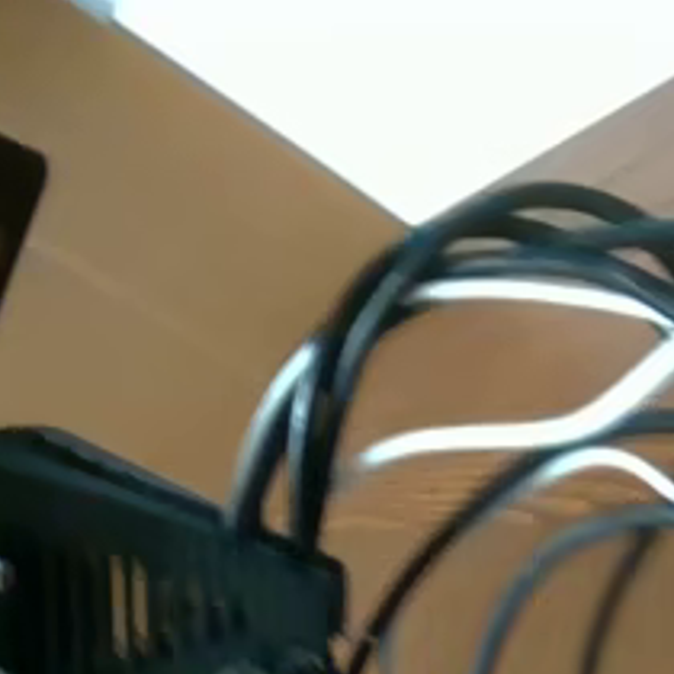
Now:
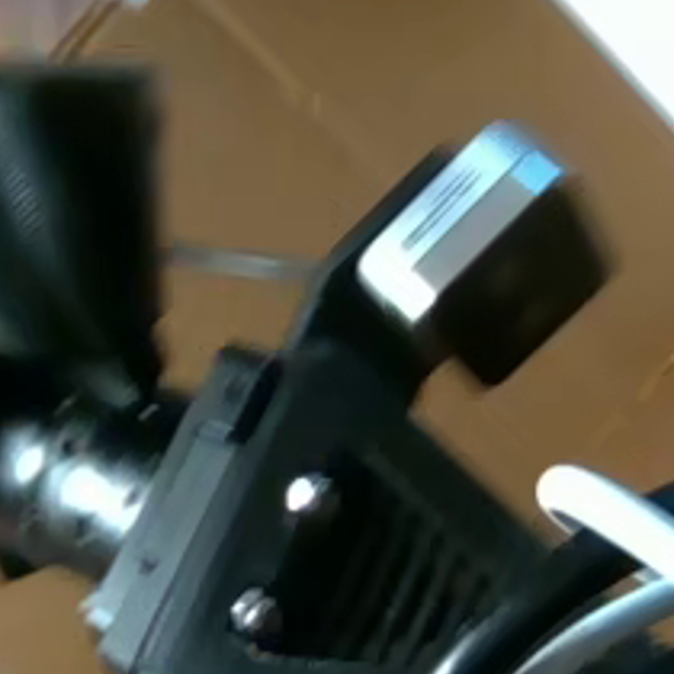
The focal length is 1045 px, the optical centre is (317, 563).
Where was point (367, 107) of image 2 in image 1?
out of view
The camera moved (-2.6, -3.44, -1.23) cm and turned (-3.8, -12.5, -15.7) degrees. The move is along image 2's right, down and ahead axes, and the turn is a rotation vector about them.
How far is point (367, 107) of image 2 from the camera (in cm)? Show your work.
Match in image 1: out of view, so can't triangulate
Depth ≈ 90.9 cm
